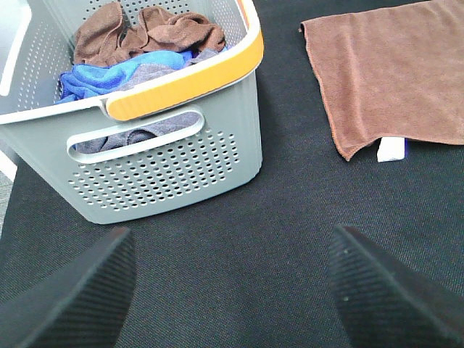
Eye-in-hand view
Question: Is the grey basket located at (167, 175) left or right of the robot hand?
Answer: left

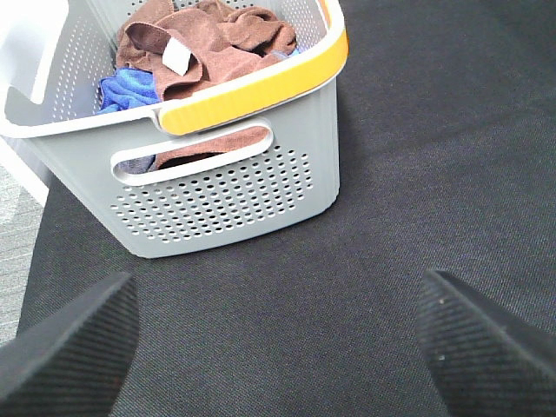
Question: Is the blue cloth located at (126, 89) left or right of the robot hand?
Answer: left

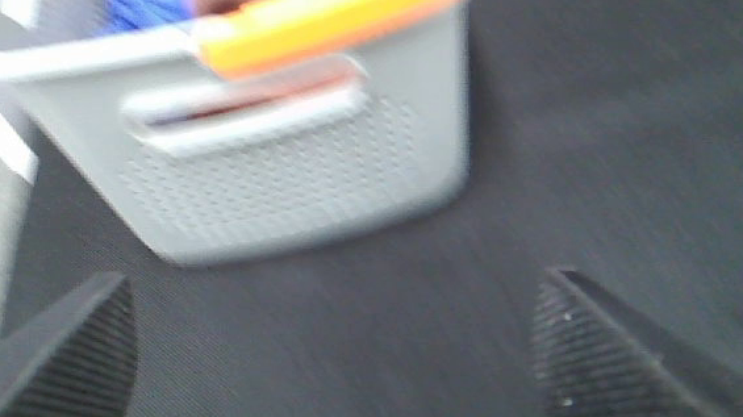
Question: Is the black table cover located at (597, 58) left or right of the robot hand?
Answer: right

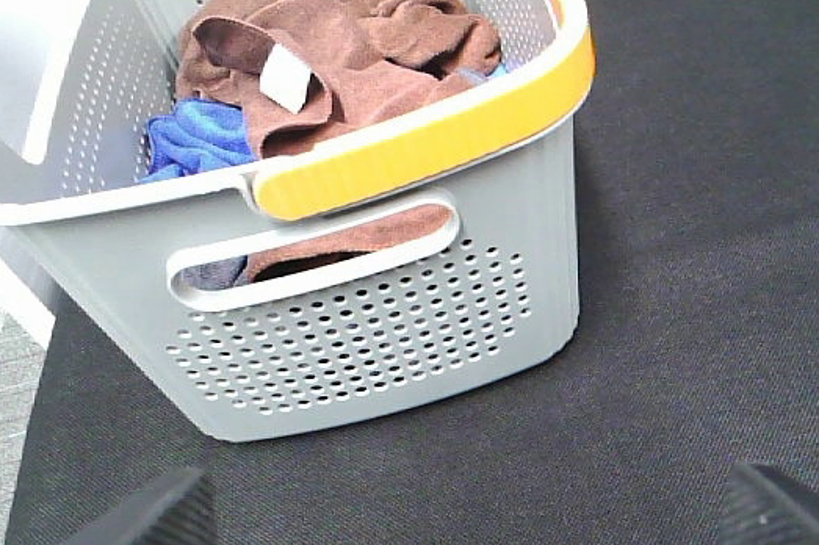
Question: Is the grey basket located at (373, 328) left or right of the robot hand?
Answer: left

